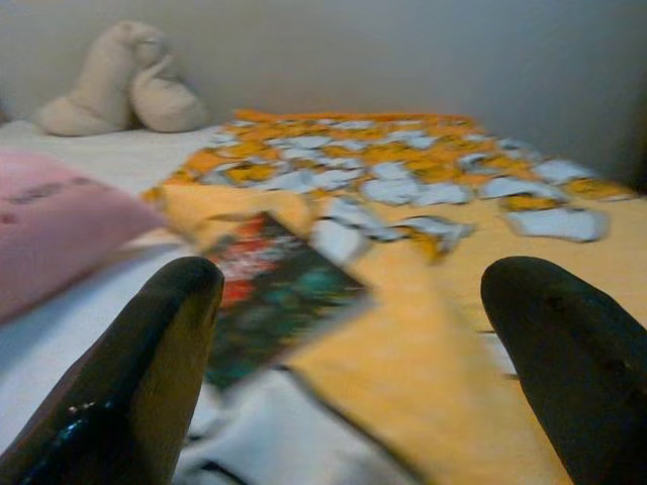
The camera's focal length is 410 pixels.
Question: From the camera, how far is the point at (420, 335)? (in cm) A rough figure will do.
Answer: 29 centimetres

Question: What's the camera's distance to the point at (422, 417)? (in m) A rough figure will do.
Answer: 0.24 metres

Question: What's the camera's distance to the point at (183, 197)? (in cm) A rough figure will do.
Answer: 54 centimetres

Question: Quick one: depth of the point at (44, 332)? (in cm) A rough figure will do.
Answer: 36 centimetres

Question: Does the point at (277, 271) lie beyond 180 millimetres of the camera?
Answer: yes

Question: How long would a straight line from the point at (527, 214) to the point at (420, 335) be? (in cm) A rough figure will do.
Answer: 38 centimetres

